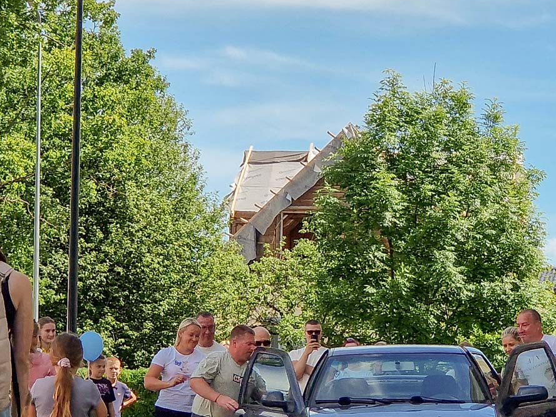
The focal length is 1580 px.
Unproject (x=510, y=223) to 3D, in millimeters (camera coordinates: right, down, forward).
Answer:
(7908, 514, 53549)

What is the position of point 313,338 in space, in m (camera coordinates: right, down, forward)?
(0.41, 1.51, 18.33)

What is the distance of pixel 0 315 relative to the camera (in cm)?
749

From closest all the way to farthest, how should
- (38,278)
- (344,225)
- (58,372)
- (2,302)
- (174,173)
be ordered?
1. (2,302)
2. (58,372)
3. (38,278)
4. (344,225)
5. (174,173)

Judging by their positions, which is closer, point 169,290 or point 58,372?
point 58,372

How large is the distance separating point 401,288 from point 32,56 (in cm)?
1368

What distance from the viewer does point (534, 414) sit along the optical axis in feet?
48.4

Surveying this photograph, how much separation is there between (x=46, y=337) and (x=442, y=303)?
1394 inches

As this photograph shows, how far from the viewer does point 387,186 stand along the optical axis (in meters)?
51.9

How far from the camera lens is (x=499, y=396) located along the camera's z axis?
14.8m

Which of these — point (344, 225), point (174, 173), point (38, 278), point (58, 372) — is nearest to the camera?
point (58, 372)

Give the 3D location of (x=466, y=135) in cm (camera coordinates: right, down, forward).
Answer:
(650, -253, 5457)

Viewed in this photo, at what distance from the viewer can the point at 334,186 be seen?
53456 mm

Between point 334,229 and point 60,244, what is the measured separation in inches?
357

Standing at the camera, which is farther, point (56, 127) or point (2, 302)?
point (56, 127)

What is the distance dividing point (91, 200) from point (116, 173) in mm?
1338

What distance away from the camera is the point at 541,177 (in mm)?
53971

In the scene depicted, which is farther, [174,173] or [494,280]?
[174,173]

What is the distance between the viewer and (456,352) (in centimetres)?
1540

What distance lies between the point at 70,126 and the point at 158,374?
106 feet

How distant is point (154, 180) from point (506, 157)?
1238cm

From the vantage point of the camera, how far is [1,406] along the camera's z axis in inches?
289

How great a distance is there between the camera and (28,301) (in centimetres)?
778
